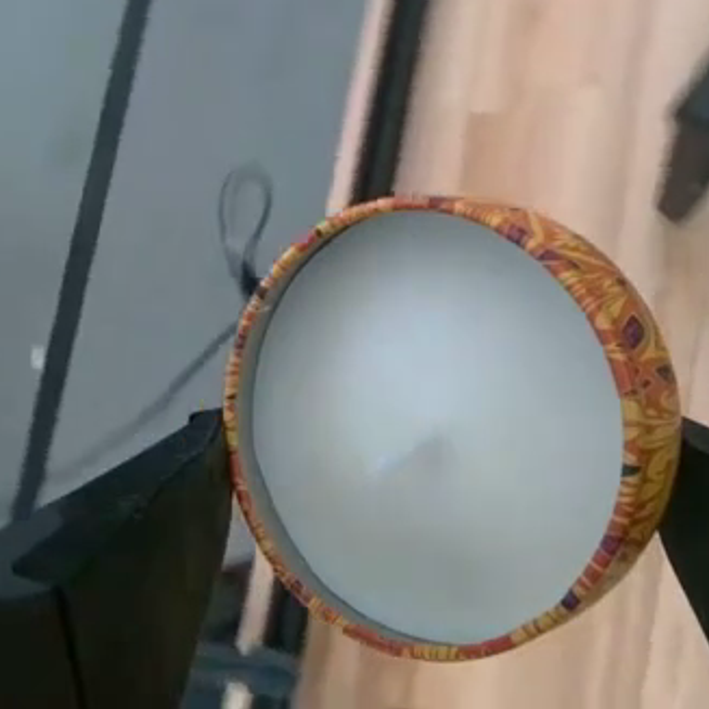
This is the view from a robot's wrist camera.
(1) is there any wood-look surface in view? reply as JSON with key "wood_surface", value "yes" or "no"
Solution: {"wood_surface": "yes"}
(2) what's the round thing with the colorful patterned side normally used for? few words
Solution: holding things inside it
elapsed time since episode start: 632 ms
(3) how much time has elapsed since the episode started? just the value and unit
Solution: 632 ms
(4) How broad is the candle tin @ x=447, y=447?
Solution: around 0.062 meters
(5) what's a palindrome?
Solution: A palindrome is a word or phrase that reads the same forwards and backwards.
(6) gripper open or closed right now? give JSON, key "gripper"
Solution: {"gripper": "open"}
